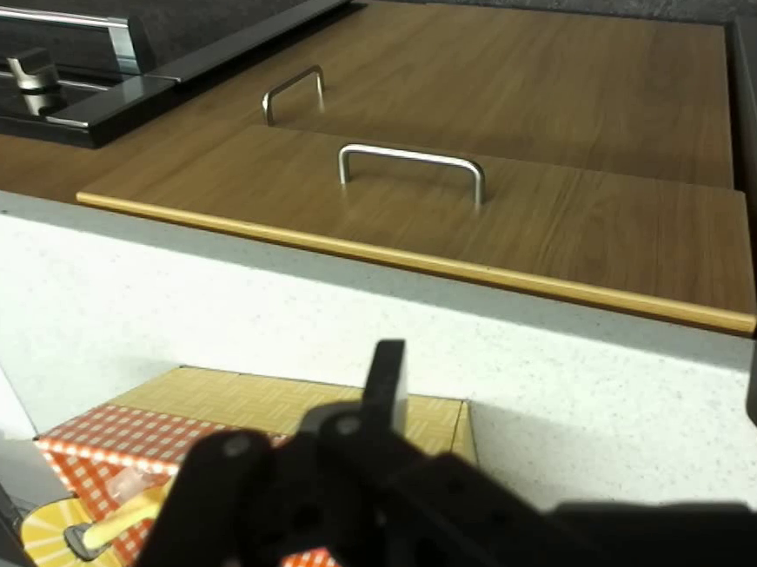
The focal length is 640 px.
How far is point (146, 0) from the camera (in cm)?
96.3
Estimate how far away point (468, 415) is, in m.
0.382
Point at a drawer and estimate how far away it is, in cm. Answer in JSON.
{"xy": [588, 236], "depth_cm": 41.1}
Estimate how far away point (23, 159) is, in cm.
53.5
